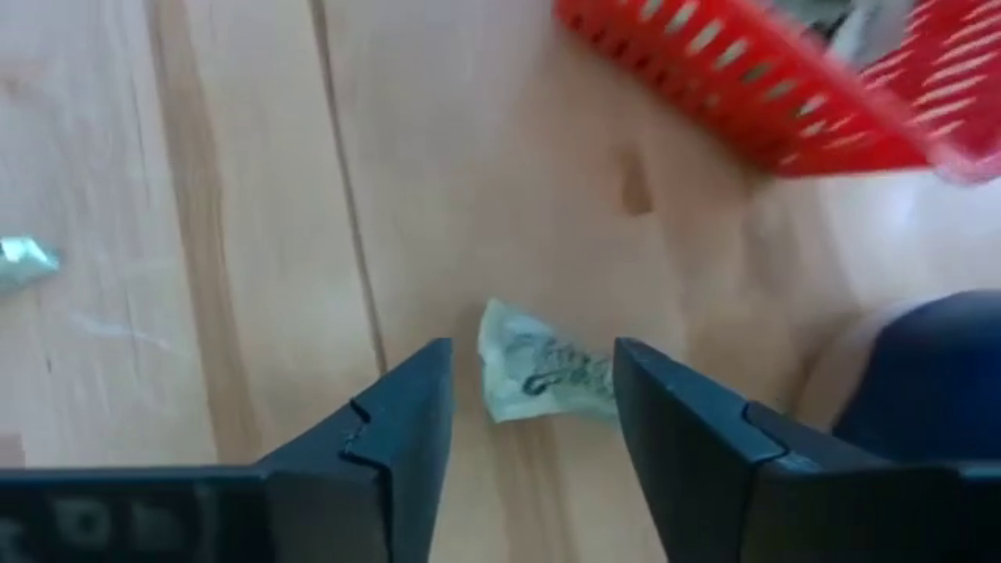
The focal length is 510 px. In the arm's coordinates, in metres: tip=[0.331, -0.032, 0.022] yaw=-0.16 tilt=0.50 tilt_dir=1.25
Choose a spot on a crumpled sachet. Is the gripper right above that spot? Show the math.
Crumpled sachet: pixel (541, 380)
Going straight down, the gripper lands at: (529, 361)
Gap right in the image ≈ 0.003 m
Gap up in the image ≈ -0.005 m
Image right, in the arm's axes = (cos(yaw), sin(yaw)) = (cos(-0.16), sin(-0.16)) = (0.987, -0.159)
Image up, in the arm's axes = (-sin(yaw), cos(yaw)) = (0.159, 0.987)
Move = gap right · image right + gap up · image up = 0.003 · (0.987, -0.159) + (-0.005) · (0.159, 0.987) = (0.002, -0.005) m
New position = tip + move = (0.331, -0.032) + (0.002, -0.005) = (0.333, -0.037) m
Length of the move = √(0.002² + (-0.005)²) = 0.005 m
Lined up (within 0.02 m)? 0.005 < 0.02, so yes
